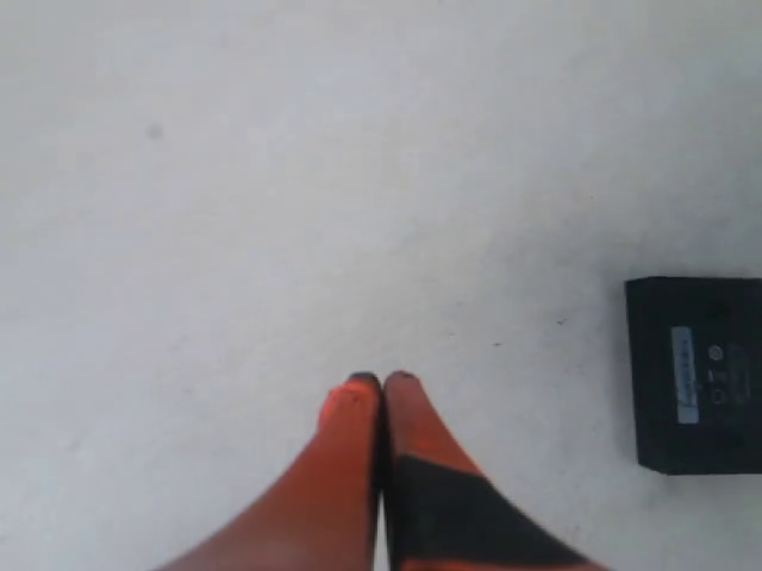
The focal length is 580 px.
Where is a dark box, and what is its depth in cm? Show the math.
Location: (694, 326)
Opposite edges: (694, 278), (694, 474)
Apparent size = 474 - 278 = 196 px
Physical size: about 8.4 cm
Distance from the camera = focal length * physical size / apparent size = 580 * 8.4 / 196 = 24.9 cm
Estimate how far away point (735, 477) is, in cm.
27.9
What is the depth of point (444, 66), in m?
0.28
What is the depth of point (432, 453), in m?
0.09
